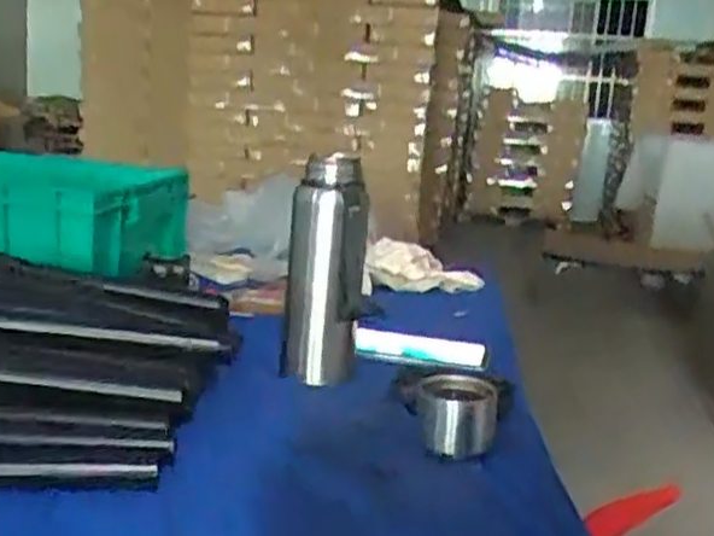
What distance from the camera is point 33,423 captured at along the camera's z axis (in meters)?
0.635

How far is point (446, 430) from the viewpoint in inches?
27.72

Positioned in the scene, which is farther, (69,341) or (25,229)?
(25,229)

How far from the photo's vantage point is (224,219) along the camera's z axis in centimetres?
145.2

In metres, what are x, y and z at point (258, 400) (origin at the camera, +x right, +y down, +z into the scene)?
(-0.093, 0.125, 0.799)

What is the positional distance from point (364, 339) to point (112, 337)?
0.327 m

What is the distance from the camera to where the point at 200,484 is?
0.611 meters

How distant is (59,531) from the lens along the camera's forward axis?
1.701 feet

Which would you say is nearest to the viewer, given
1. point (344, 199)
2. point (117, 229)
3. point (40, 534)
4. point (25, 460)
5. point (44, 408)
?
point (40, 534)

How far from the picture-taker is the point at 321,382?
885 mm

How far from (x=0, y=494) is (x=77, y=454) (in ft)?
0.191

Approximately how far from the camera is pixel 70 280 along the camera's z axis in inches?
33.40

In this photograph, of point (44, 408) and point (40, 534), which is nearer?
point (40, 534)

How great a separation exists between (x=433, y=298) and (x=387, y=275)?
0.261 feet

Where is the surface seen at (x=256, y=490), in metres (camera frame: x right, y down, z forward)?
(-0.074, 0.164, 0.625)

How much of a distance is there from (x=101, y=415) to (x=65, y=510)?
0.370ft

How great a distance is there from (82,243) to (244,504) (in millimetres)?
604

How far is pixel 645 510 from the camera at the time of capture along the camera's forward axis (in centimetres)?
90.8

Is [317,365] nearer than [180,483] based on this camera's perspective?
No

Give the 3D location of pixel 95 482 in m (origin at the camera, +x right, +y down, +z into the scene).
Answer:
(-0.182, 0.149, 0.586)

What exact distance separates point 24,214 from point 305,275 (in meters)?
0.358

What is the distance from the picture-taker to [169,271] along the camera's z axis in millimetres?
1101

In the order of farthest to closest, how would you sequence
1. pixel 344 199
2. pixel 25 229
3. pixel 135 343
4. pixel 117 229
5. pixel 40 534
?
pixel 117 229 → pixel 25 229 → pixel 344 199 → pixel 135 343 → pixel 40 534
